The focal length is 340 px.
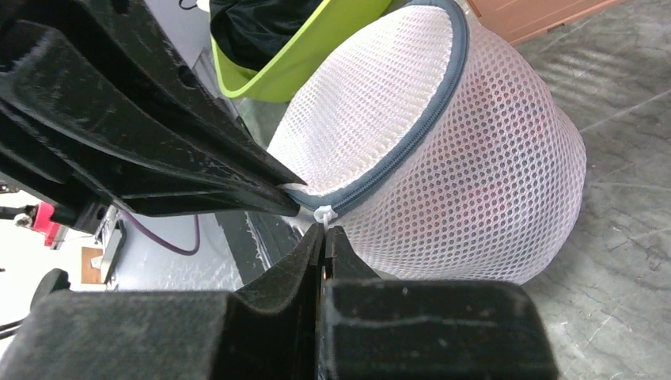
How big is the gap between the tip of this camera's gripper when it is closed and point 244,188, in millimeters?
42

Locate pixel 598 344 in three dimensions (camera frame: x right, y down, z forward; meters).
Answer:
(0.151, 0.092, 0.200)

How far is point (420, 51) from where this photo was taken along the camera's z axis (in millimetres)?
161

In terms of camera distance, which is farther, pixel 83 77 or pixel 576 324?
pixel 576 324

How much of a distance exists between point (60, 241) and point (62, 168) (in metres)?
1.486

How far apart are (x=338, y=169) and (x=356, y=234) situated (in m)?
0.031

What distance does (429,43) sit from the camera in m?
0.160

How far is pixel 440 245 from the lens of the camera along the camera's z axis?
0.165m

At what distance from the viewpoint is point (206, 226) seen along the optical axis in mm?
540

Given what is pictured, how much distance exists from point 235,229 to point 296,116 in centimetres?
31.5

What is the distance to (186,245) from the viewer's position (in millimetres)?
570

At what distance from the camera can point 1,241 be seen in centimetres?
244.1

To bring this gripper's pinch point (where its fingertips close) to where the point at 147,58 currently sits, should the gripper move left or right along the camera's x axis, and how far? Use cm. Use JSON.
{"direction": "left", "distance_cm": 6.0}

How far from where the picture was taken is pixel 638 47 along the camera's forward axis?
22.1 cm

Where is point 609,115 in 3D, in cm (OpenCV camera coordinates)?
(17.5, -4.7, 22.2)

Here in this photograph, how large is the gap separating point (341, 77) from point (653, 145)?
7.55 inches

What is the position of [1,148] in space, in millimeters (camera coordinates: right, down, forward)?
(-99, -12, 99)

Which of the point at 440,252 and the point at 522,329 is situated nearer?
the point at 522,329

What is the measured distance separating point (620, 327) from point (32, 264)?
3.378 m

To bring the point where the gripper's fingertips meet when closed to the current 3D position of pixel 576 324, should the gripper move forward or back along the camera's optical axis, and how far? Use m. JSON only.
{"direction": "forward", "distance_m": 0.060}

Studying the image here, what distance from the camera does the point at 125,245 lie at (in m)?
0.784

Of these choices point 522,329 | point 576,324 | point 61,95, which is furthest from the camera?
point 576,324

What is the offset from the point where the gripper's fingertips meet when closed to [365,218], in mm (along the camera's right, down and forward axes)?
(17, -5, 4)

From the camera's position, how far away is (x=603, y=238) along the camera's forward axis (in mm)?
210

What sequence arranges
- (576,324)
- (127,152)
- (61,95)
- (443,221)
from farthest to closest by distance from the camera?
(576,324) > (443,221) > (127,152) > (61,95)

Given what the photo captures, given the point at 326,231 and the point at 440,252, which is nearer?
the point at 326,231

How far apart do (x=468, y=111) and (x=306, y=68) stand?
0.949ft
